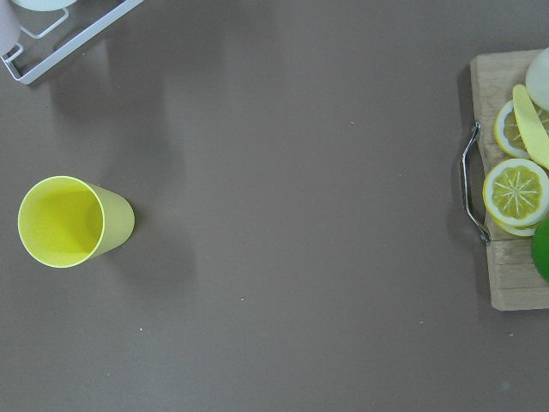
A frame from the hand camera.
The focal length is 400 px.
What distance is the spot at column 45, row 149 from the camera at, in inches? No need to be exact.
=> 16
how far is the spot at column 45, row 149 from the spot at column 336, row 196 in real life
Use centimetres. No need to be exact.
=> 31
